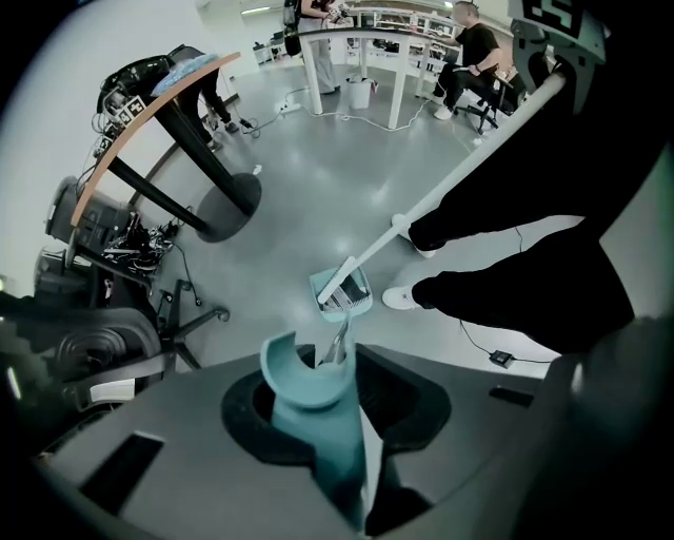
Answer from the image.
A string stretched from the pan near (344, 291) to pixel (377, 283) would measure 0.166 meters.
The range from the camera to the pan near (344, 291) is 0.739 meters.
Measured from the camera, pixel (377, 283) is 0.760 meters away.
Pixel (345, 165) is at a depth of 0.958 meters.
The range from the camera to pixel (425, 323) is 0.696 meters.
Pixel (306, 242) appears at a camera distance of 0.838 meters.
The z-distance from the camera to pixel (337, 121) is 1.112 meters.
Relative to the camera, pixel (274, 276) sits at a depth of 0.804 meters.
